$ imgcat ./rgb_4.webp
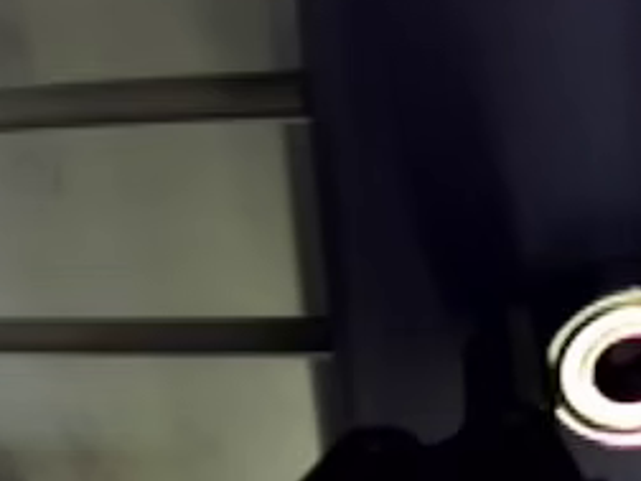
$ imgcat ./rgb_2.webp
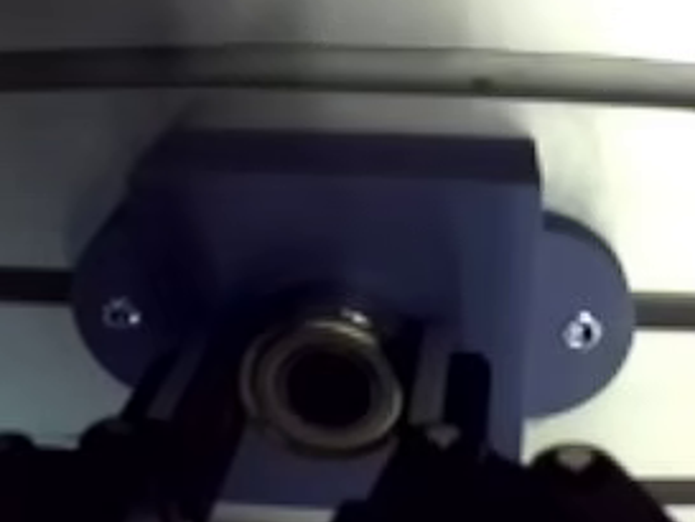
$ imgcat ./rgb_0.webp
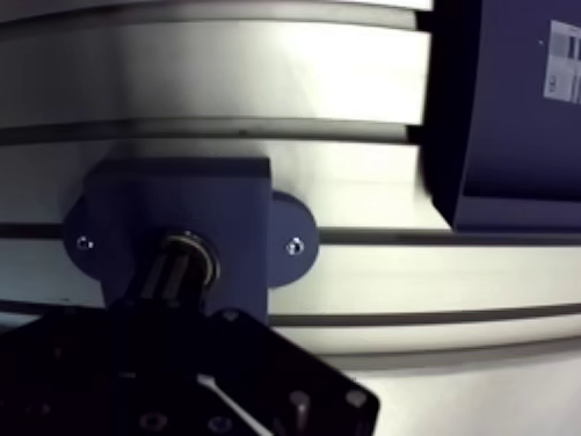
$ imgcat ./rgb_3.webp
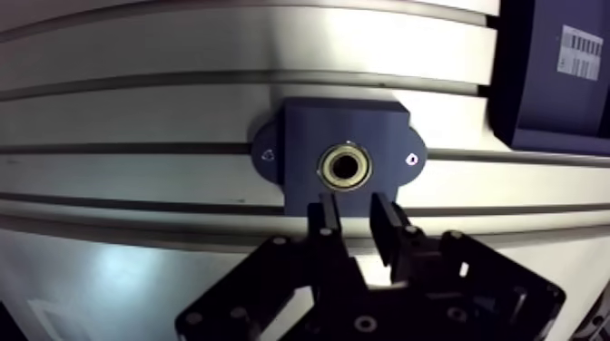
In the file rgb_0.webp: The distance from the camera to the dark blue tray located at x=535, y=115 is 0.18 metres.
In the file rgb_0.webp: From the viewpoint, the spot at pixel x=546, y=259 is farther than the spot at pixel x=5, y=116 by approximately 0.05 metres.
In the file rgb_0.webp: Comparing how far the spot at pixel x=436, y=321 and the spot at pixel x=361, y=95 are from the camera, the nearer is the spot at pixel x=361, y=95.
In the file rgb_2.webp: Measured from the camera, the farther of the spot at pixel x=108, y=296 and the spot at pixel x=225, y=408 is the spot at pixel x=108, y=296.
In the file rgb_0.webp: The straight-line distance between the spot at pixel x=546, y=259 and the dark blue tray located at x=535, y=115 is 0.09 metres.
